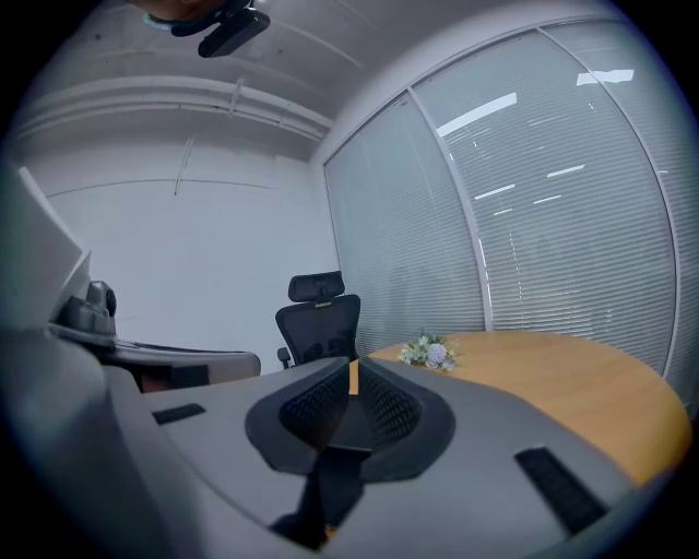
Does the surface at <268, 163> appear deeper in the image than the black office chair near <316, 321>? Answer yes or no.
yes
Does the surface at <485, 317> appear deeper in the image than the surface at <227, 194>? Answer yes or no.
no
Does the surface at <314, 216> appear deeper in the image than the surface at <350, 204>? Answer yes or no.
yes
